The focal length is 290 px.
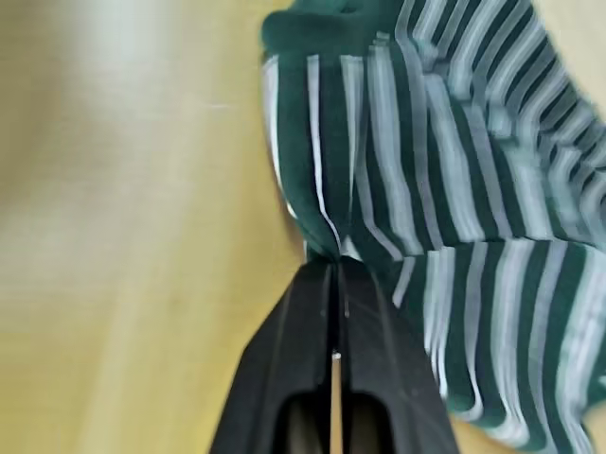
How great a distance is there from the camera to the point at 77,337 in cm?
9.8

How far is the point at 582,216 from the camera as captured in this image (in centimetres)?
19.7

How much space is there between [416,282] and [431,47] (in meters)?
0.147

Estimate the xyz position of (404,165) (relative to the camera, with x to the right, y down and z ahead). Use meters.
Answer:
(0.052, -0.042, 0.152)

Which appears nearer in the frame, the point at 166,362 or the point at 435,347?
the point at 166,362

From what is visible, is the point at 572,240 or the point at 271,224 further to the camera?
the point at 572,240

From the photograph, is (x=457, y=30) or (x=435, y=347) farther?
(x=457, y=30)

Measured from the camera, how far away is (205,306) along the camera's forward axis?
0.371 feet

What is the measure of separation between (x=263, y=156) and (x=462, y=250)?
0.113 m

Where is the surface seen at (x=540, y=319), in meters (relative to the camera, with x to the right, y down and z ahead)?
(0.128, 0.041, 0.158)

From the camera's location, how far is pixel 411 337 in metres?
0.062

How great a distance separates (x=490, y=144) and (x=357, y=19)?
0.108 m

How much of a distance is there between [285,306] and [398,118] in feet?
0.441

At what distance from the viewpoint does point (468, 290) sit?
14.8 centimetres

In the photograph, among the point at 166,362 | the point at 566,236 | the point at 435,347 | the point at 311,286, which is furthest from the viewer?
the point at 566,236

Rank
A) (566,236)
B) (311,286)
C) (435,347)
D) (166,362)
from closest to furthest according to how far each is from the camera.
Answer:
(311,286), (166,362), (435,347), (566,236)

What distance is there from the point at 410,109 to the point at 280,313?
0.485 ft

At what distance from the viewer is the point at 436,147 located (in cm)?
16.5

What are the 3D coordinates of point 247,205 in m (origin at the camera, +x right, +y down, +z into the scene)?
(-0.026, -0.017, 0.127)

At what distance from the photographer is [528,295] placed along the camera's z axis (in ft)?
0.519

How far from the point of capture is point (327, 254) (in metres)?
0.091

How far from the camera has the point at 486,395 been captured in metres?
0.141

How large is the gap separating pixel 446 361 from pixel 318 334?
108 mm
